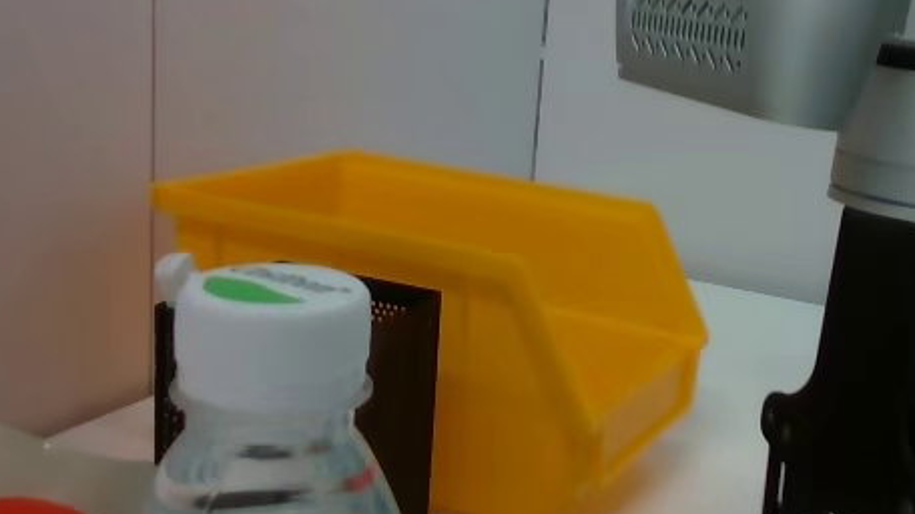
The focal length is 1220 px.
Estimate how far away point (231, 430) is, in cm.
20.3
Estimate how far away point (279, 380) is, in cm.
19.9
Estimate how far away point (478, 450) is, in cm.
49.9
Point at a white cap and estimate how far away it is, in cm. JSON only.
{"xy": [269, 336], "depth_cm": 19.7}
